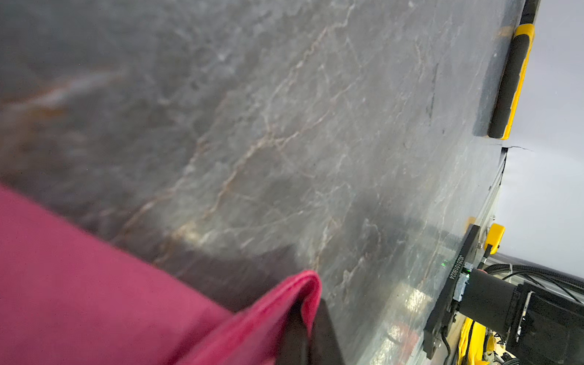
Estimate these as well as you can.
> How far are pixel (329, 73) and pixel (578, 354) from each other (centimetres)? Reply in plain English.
Estimated: 36.6 centimeters.
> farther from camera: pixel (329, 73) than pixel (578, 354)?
No
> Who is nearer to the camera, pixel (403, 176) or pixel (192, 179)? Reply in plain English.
Pixel (192, 179) is closer.
